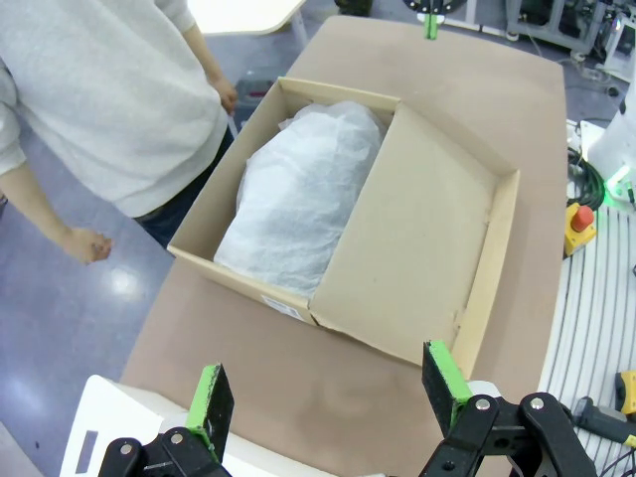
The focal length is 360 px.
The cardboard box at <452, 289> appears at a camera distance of 47.1 centimetres.
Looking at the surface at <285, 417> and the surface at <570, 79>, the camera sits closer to the surface at <285, 417>.
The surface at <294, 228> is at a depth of 46.1 centimetres.
